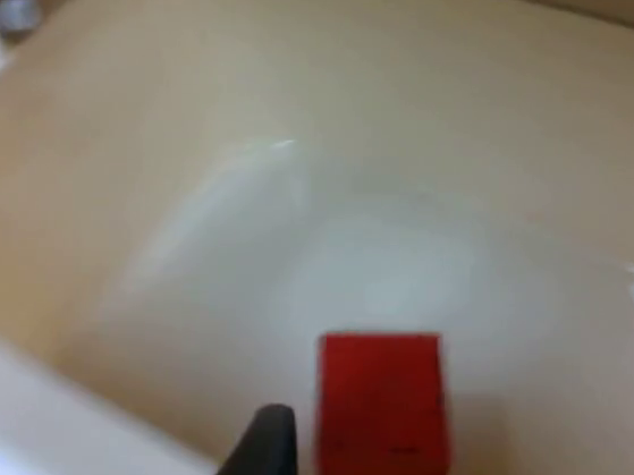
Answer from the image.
In camera coordinates, the point at (135, 314) has a depth of 12.8 in.
In this image, the depth of the point at (332, 265) is roughly 13.4 in.
The estimated distance from the point at (332, 265) to the point at (137, 242) is 3.8 in.
Going straight from the point at (312, 316) to the point at (220, 427) covers 2.6 in.
